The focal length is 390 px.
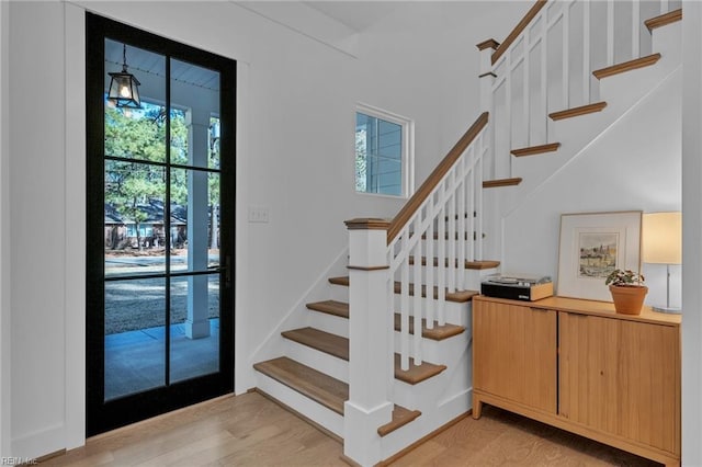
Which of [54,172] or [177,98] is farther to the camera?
[177,98]

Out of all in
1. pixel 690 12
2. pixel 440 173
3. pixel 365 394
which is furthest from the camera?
pixel 440 173

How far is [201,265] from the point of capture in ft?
8.16

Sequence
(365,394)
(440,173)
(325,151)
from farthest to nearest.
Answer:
(325,151) → (440,173) → (365,394)

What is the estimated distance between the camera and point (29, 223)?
1.85 m

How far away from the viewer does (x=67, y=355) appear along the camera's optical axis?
196cm

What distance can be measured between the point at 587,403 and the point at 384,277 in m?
1.15

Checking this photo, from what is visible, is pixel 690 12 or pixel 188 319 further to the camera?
pixel 188 319

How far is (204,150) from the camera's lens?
2.51m

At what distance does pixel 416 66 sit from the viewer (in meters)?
3.80

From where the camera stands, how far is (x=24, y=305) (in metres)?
1.84

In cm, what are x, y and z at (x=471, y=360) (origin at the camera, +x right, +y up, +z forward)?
(73, -77, 238)

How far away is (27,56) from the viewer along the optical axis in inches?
72.8

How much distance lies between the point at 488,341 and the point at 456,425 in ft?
1.67

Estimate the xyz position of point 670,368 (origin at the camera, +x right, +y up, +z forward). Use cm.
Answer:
(135, -57, 165)

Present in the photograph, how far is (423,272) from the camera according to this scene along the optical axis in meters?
2.80

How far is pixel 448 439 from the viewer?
2.06 meters

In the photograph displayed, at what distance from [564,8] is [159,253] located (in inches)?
111

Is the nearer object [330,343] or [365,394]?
[365,394]

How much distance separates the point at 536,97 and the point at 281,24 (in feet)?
6.79

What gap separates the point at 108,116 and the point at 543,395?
2.75m

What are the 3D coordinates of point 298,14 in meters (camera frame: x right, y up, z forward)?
(-0.39, 1.64, 2.92)

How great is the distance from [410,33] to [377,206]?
1672 mm
